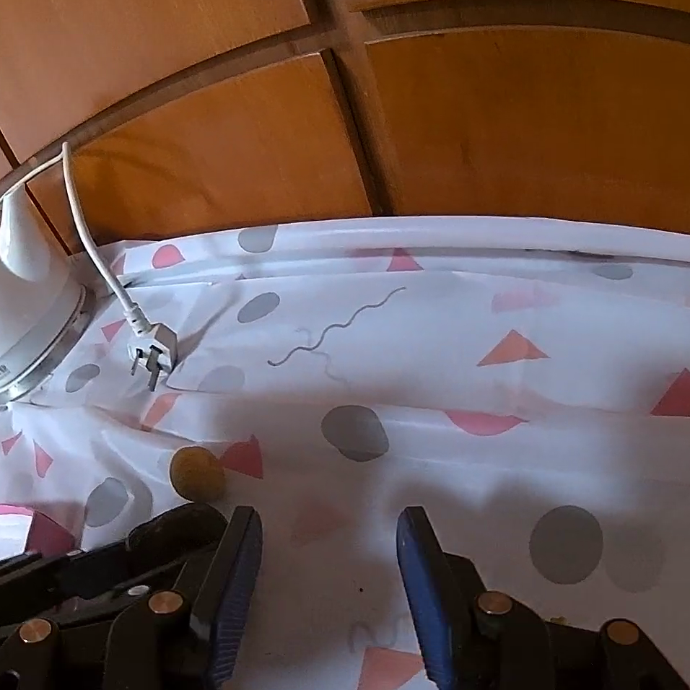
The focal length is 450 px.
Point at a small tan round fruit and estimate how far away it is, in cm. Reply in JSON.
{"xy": [194, 470], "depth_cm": 20.0}
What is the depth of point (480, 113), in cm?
21.3
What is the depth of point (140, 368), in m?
0.290
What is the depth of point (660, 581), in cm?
12.6
